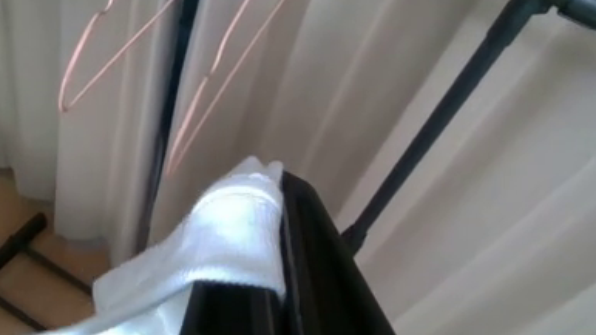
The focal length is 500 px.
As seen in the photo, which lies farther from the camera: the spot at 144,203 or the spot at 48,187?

the spot at 48,187

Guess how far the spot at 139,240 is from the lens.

127.4 centimetres

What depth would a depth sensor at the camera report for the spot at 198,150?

100.2 centimetres

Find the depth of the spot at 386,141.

79.1 centimetres

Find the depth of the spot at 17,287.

126.7 centimetres

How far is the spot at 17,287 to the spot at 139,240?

37.6 centimetres

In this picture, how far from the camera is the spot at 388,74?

77.1 centimetres

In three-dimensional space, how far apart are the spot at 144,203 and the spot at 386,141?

63.4 centimetres

